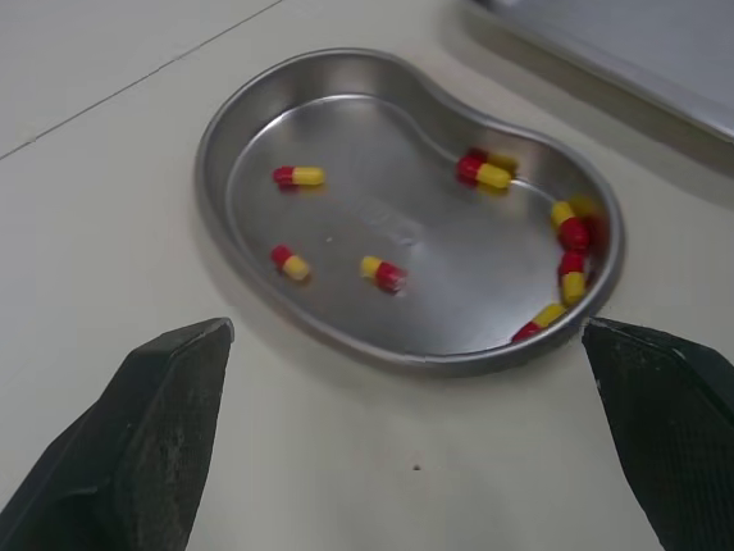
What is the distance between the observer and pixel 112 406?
64 mm

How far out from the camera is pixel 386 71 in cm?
23.0

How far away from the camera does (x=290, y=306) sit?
17.4cm

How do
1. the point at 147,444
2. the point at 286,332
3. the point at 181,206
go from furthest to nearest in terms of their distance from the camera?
the point at 181,206, the point at 286,332, the point at 147,444

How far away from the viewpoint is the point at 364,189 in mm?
219

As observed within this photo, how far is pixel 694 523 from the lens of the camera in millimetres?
68

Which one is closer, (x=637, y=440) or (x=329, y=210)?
(x=637, y=440)

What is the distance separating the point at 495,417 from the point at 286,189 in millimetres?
129

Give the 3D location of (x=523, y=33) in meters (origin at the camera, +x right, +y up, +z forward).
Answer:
(0.070, 0.107, 0.225)

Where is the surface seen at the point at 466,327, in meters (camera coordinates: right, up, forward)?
(0.035, -0.018, 0.177)

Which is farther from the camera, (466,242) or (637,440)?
(466,242)

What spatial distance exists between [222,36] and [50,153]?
0.394ft

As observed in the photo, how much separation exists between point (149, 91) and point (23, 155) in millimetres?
75

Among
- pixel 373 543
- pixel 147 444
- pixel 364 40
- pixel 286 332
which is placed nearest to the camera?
pixel 147 444

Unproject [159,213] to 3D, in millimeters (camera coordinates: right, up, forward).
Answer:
(-94, 28, 230)

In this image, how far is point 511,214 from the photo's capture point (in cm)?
19.8

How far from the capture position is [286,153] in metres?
0.233

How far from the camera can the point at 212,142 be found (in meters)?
0.223

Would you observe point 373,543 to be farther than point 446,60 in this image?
No

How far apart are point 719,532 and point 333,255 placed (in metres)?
0.155

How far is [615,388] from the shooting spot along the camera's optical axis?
90mm

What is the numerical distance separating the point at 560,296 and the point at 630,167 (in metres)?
0.076

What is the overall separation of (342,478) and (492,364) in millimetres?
58
